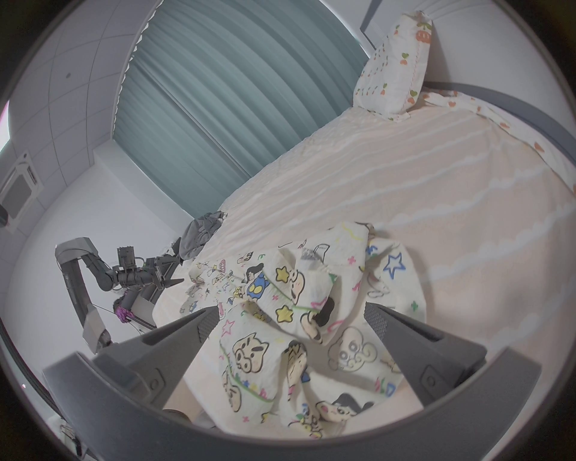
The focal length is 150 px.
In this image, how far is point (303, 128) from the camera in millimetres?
1301

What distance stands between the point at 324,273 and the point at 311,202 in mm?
226

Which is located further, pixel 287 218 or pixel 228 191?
pixel 228 191

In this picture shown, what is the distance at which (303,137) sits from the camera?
1.36 meters

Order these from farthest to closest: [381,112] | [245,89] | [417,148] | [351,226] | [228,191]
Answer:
[228,191], [245,89], [381,112], [417,148], [351,226]

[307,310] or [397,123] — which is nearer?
[307,310]

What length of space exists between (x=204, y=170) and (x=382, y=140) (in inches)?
82.92

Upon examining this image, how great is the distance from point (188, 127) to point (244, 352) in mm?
2172

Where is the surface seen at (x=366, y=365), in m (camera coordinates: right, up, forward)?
(0.068, -0.116, 0.098)

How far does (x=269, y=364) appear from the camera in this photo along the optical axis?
0.10m

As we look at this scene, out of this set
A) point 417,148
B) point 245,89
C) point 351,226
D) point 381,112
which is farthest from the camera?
point 245,89

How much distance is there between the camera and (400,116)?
0.33 m

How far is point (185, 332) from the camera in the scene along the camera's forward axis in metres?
0.06

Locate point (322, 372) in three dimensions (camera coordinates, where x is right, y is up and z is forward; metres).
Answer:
(0.033, -0.136, 0.115)

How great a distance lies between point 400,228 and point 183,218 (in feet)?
10.16

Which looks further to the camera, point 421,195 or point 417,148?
point 417,148

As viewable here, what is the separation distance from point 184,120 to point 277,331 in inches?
86.12

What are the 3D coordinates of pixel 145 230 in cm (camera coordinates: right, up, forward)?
(-236.6, 0.0, 201.1)

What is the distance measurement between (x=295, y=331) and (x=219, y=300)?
229mm

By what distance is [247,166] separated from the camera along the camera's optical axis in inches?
67.40

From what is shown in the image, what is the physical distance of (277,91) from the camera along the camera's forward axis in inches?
42.84

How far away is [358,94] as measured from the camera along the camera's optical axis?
0.59 metres

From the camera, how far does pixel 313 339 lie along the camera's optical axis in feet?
0.41
